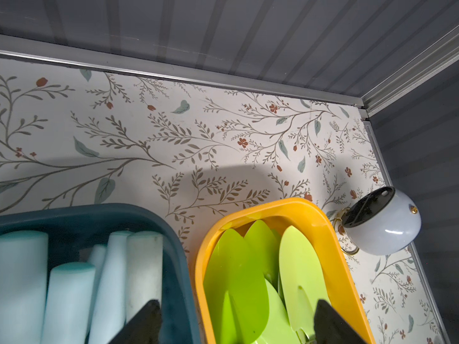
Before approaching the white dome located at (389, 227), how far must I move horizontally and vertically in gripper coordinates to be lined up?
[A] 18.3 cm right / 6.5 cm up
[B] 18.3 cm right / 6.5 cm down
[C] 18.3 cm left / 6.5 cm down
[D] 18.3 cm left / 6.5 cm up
B
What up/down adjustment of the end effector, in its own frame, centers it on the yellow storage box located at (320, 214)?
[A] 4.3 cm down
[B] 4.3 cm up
A
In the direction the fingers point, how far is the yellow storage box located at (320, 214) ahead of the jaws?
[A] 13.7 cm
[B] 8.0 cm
A
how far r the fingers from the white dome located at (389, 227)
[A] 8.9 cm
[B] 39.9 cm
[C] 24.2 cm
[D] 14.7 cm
C
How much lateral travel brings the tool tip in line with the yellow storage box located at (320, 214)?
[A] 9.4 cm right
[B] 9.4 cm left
A
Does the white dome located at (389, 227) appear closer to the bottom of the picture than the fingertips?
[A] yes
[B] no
B
